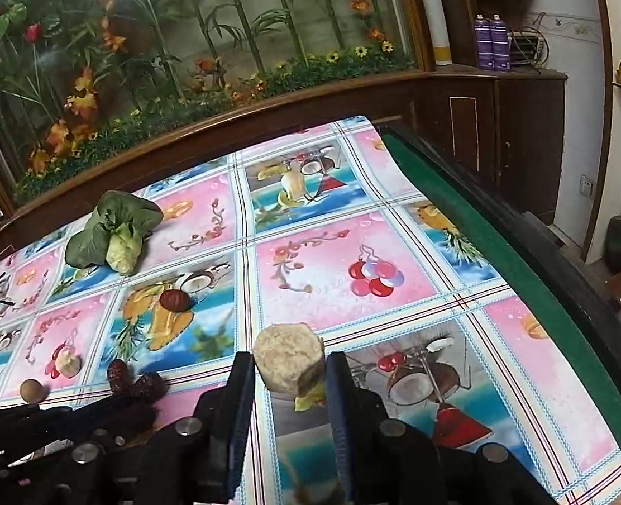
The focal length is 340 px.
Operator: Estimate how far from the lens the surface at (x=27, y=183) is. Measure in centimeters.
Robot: 102.6 centimeters
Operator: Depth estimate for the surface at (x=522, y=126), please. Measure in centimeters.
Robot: 101.6 centimeters
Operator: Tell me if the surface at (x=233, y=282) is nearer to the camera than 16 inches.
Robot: yes
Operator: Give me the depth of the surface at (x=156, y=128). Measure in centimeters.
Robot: 105.9 centimeters
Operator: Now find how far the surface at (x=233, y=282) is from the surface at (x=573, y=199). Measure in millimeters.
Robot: 1491 millimeters
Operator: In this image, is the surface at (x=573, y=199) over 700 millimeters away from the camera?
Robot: yes
